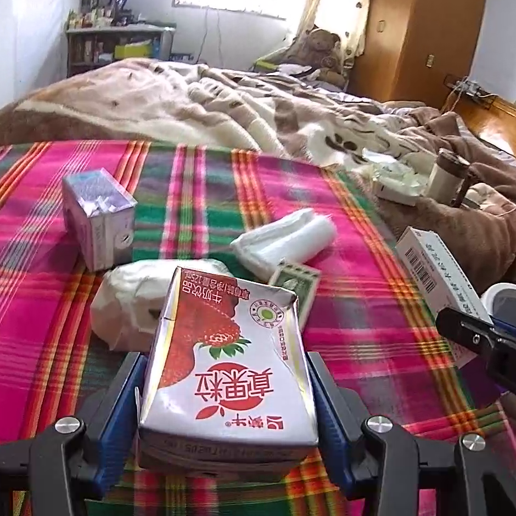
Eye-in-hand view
How much jaw opening does the strawberry milk carton at (229,359) require?
1.9 in
